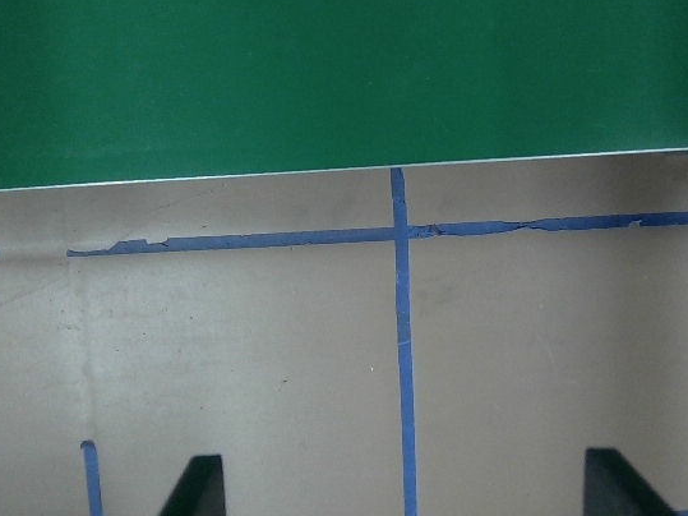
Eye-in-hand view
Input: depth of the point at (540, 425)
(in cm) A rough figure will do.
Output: 46cm.
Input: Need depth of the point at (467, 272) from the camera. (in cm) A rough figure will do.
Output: 44cm.
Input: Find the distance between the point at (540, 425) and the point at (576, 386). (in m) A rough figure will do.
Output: 0.04m.
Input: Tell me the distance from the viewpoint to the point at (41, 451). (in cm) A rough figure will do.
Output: 46cm.
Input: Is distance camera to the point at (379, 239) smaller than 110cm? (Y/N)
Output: Y.
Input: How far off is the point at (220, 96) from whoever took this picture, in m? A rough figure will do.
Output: 0.36m.
